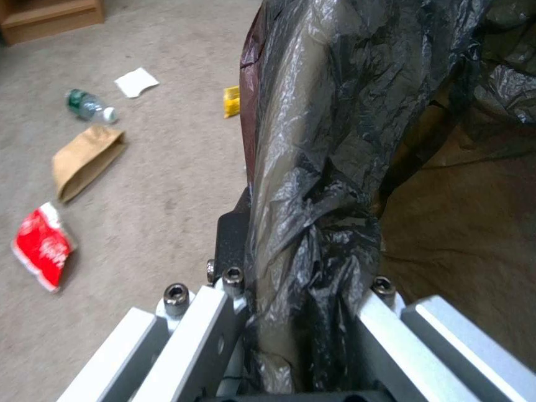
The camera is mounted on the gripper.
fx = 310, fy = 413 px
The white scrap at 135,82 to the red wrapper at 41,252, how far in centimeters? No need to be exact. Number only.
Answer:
52
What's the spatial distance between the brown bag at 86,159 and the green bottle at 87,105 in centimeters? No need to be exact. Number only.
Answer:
23
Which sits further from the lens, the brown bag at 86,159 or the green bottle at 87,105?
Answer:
green bottle
